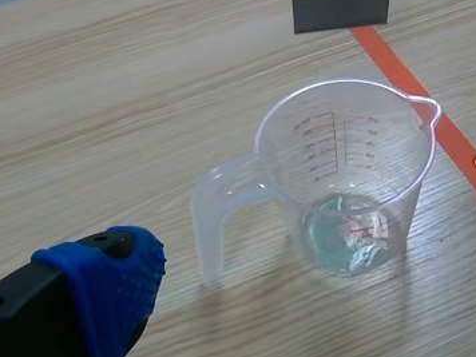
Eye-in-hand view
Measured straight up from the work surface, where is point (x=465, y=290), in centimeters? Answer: 0.0
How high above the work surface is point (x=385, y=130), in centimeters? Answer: 6.5
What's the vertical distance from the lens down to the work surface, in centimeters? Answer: 29.0
